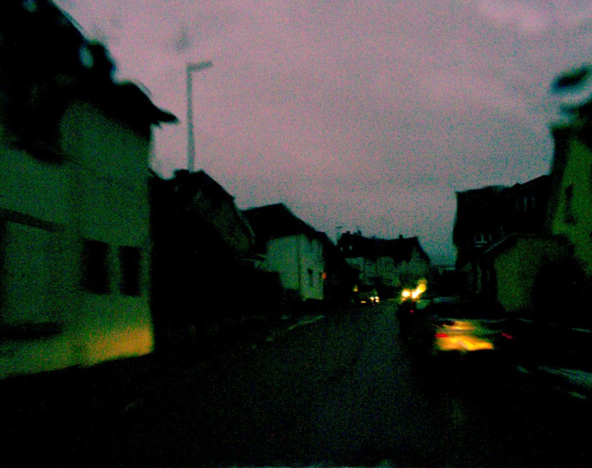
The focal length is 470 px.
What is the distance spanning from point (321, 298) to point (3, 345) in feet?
108

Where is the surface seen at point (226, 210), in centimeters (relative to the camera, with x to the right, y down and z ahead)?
(-483, -151, 3329)

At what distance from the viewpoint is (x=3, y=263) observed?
7.16 metres

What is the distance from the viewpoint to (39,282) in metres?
7.82

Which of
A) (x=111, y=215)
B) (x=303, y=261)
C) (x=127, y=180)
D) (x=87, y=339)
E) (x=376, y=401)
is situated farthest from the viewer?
(x=303, y=261)

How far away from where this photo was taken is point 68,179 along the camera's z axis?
884 centimetres

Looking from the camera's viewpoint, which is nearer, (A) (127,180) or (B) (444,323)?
(B) (444,323)

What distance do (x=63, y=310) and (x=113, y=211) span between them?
8.52 ft

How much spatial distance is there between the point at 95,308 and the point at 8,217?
2.56 m

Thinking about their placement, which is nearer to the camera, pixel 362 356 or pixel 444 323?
pixel 444 323

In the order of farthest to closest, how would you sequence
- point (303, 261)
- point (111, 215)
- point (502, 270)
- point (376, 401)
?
1. point (303, 261)
2. point (502, 270)
3. point (111, 215)
4. point (376, 401)

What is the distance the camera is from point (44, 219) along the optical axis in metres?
8.04

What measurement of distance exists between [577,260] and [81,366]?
16.0 m

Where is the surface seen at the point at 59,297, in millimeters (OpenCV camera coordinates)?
(-4155, 1120, 8235)

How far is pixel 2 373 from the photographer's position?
6858mm

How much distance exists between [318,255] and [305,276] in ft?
15.2

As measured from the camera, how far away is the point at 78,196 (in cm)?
897

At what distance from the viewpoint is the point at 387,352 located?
39.0 ft

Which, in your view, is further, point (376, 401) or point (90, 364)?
point (90, 364)

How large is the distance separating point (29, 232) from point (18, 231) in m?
0.22

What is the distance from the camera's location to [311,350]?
12.1m

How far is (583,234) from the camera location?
691 inches

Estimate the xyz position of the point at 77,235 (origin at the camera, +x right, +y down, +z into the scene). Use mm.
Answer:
(-4062, 66, 8840)
